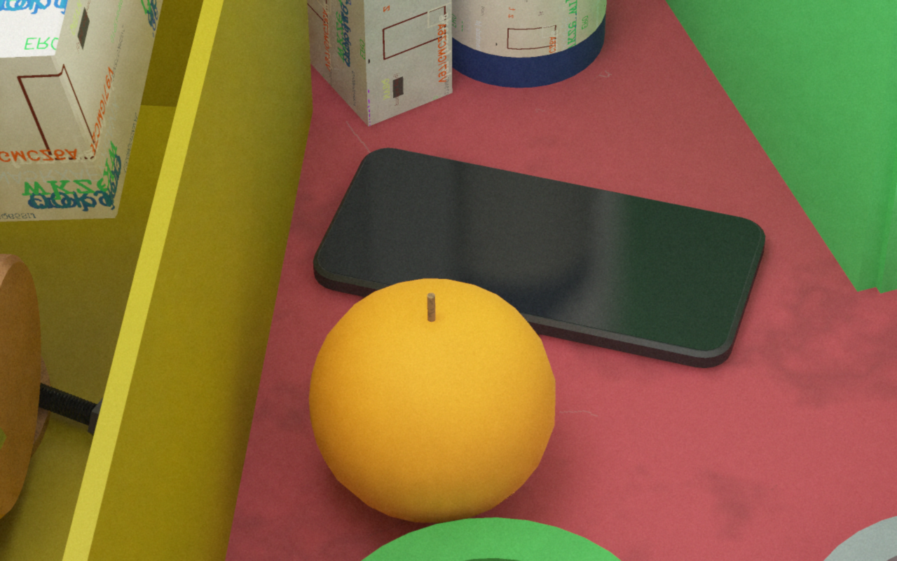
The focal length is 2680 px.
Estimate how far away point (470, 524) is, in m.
0.829
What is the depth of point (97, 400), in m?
0.897
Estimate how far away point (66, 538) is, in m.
0.854
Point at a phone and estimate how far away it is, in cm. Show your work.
Position in the image: (549, 253)
Edge pixels: (336, 211), (748, 298)
Apparent span = √((748 − 336)² + (298 − 211)²) = 421 px
Physical span ≈ 15.0 cm
Depth = focal length × physical span / apparent span = 2680 × 15.0 / 421 = 95.5 cm
